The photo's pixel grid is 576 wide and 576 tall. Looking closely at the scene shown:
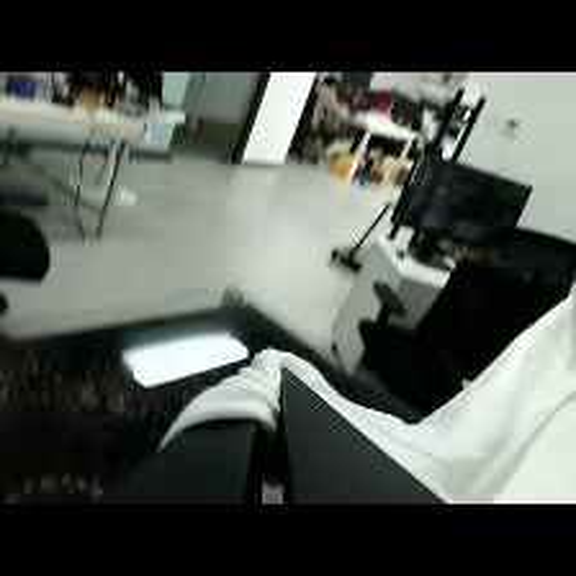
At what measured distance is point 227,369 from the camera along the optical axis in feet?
4.202

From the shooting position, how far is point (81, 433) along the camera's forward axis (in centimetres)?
96.4

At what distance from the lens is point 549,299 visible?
1.751m

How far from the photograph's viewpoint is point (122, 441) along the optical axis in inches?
38.68

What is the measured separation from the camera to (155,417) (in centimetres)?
105.9
